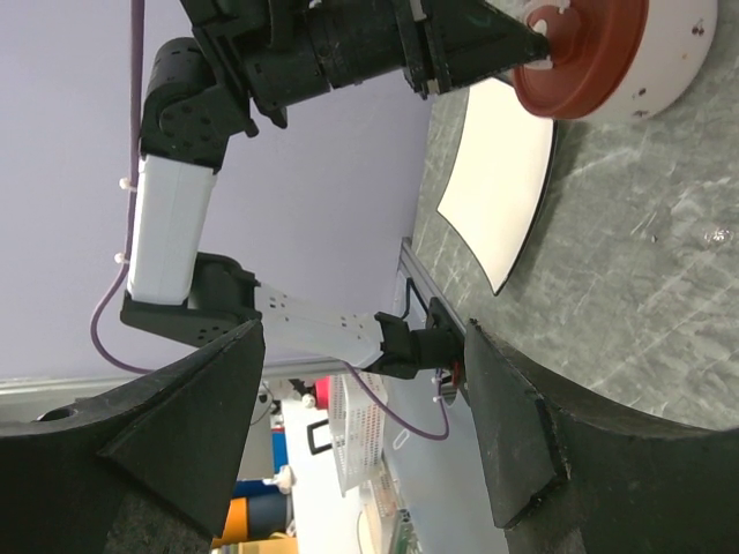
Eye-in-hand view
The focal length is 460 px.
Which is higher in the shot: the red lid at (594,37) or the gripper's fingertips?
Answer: the red lid at (594,37)
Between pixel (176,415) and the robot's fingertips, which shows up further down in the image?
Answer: pixel (176,415)
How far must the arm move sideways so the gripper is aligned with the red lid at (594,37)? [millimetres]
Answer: 142 millimeters right
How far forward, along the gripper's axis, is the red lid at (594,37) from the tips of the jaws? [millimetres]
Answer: 222 millimeters
